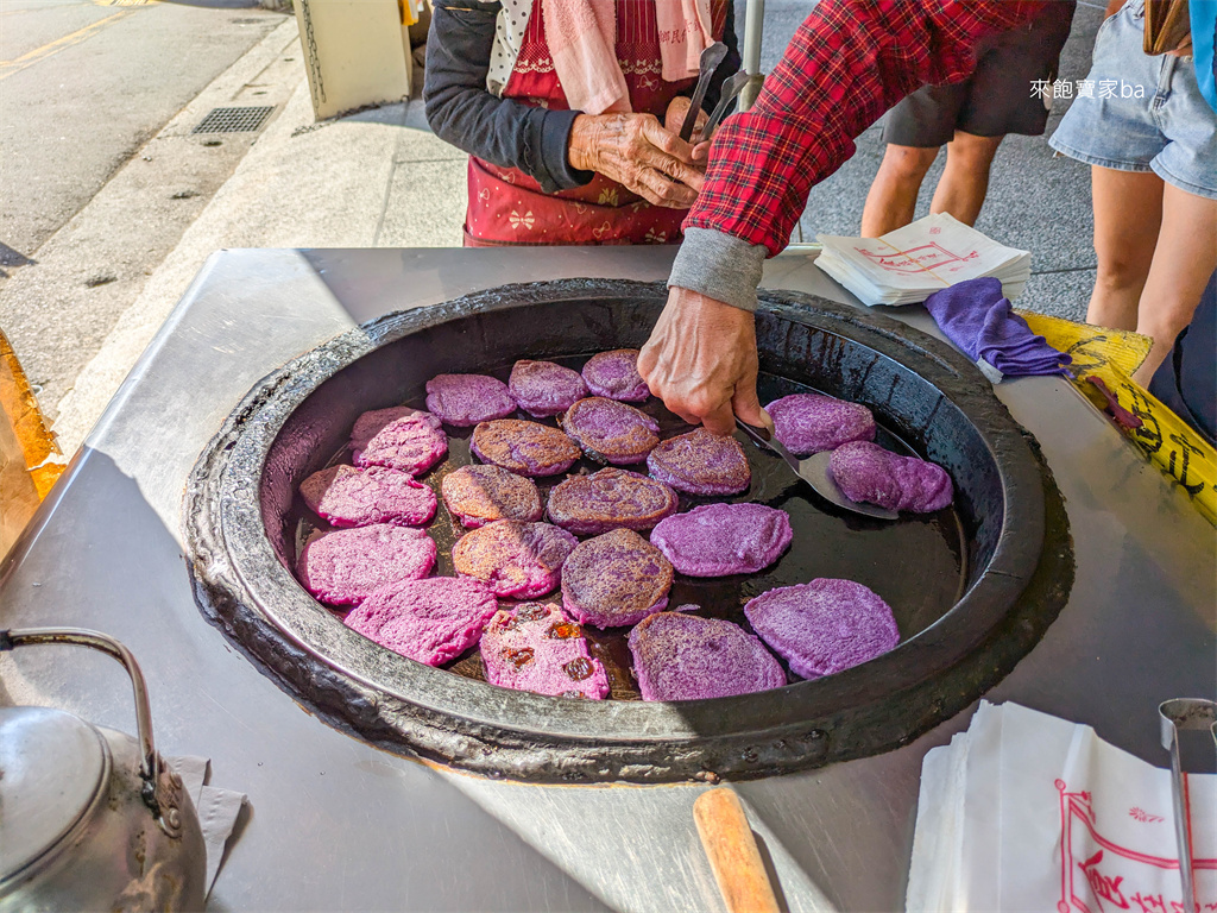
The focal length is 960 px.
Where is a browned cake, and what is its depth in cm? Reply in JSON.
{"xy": [610, 502], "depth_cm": 84.1}
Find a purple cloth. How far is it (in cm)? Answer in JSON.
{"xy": [992, 331], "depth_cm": 90.1}
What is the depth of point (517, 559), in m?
0.78
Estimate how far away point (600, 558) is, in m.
0.78
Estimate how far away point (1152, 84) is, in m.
1.17
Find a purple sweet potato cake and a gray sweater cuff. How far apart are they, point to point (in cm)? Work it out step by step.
Purple sweet potato cake: at (824, 624), depth ≈ 71.0 cm
Gray sweater cuff: at (719, 266), depth ≈ 76.8 cm
Offset in the image plane ≈ 28.5 cm
Depth offset = 76.8 - 71.0 = 5.8 cm
Straight-line distance = sqrt(offset in the image plane^2 + depth offset^2) = sqrt(28.5^2 + 5.8^2) = 29.1 cm
